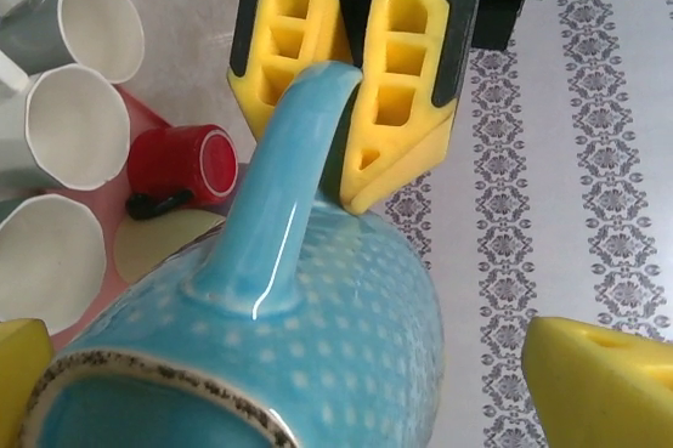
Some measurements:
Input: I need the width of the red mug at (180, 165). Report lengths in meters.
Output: 0.113 m
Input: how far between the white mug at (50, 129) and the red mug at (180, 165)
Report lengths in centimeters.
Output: 14.5 cm
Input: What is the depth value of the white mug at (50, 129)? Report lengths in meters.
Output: 0.343 m
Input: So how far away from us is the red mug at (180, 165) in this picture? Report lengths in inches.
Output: 18.4 in
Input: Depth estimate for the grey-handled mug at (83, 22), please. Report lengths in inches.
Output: 15.2 in
